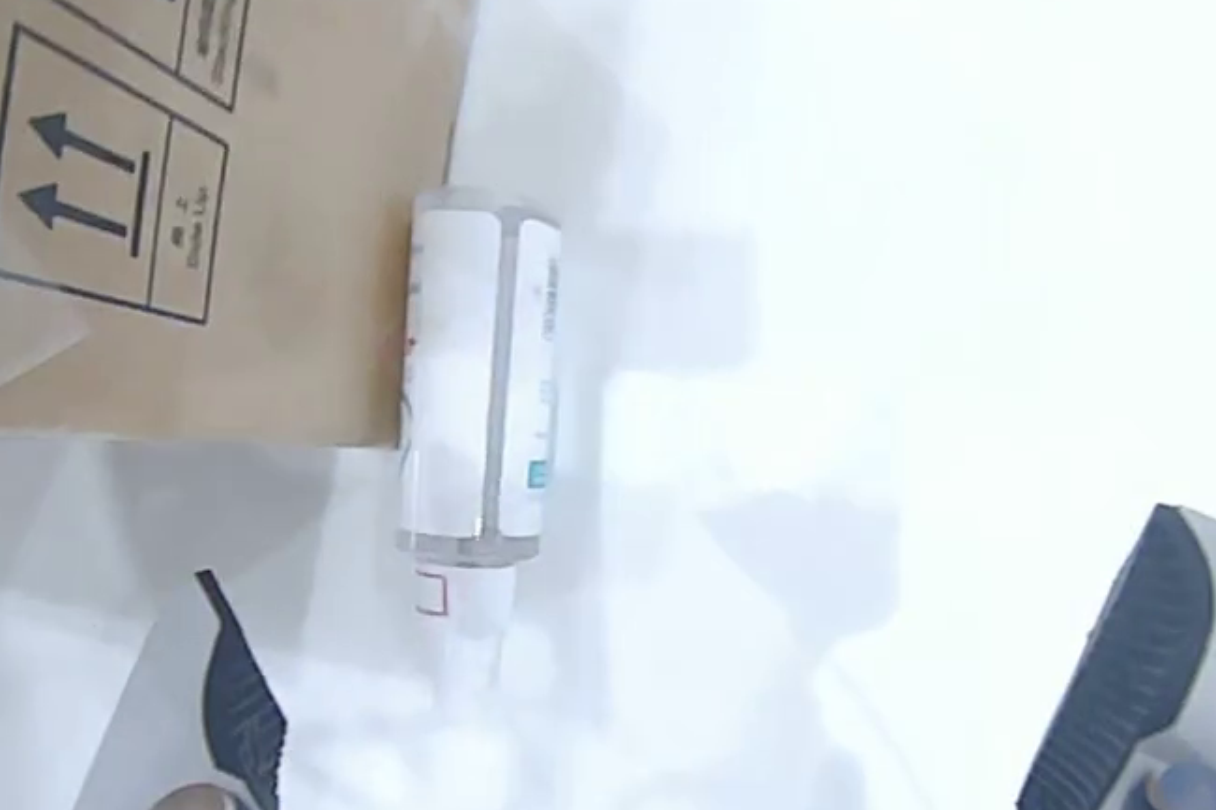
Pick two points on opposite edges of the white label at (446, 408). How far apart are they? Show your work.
True size ~ 8.3 cm
Edge pixels: (439, 534), (458, 211)
Size in pixels = sqrt((458 - 439)**2 + (534 - 211)**2) = 324 px
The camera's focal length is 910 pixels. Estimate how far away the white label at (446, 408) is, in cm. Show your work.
Depth = focal length * true size / size in pixels = 910 * 8.3 / 324 = 23.3 cm
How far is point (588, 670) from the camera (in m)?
0.274
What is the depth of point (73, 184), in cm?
13.1
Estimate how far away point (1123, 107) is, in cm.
24.3
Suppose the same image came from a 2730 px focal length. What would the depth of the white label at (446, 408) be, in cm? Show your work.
Depth = focal length * true size / size in pixels = 2730 * 8.3 / 324 = 69.9 cm
